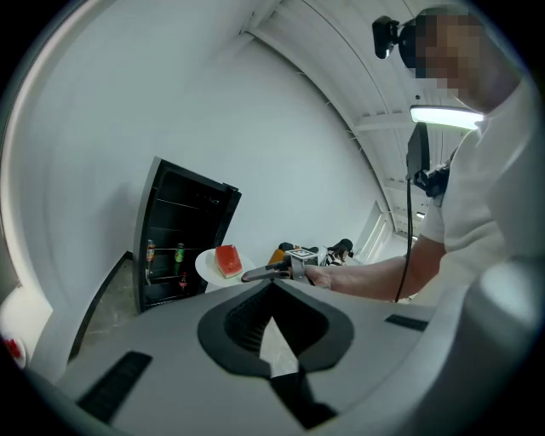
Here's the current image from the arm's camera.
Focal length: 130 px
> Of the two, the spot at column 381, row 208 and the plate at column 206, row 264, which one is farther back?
spot at column 381, row 208
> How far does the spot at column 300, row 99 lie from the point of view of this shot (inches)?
46.5
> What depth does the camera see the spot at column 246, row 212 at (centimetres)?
138.6
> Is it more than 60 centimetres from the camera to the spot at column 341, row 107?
yes
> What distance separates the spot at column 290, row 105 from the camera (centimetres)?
116.8
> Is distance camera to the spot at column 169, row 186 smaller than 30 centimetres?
no
